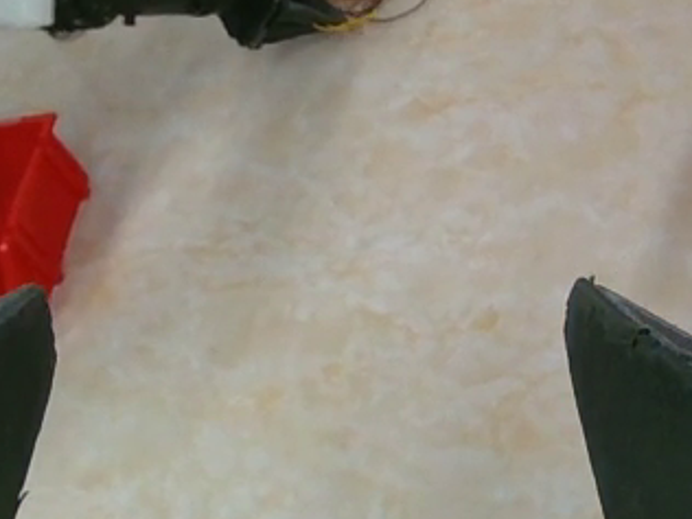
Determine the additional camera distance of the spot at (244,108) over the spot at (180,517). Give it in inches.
7.7
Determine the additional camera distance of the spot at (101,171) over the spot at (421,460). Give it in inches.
9.1
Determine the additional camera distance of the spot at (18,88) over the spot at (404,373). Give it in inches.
12.0
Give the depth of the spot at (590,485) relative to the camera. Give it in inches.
20.1
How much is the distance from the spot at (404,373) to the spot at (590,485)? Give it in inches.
5.4
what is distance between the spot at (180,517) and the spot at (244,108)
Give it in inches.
14.3
